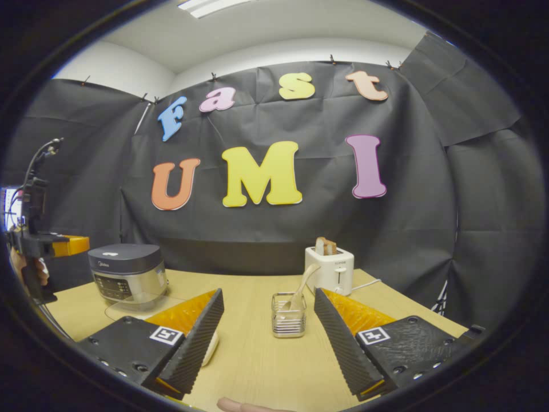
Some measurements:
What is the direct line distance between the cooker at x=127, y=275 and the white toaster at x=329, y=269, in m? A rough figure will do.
Around 0.57 meters, point to point.

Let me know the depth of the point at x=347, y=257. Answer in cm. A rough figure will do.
It's roughly 51 centimeters from the lens.

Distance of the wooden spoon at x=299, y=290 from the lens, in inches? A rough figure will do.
15 inches or so.

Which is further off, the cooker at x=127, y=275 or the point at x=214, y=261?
the point at x=214, y=261

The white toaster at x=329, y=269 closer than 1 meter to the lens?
Yes

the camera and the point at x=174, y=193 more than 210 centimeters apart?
No

